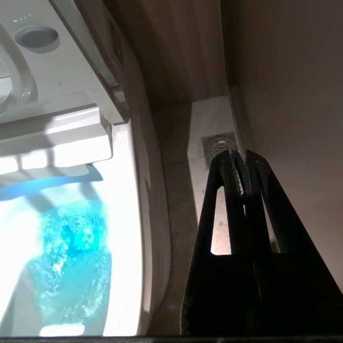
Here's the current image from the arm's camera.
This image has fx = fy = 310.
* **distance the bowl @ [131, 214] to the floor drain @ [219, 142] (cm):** 53
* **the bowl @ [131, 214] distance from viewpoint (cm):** 46
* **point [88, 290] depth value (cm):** 63
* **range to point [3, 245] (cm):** 64
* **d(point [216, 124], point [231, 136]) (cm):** 6
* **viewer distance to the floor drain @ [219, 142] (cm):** 93
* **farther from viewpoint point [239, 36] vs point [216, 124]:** point [216, 124]
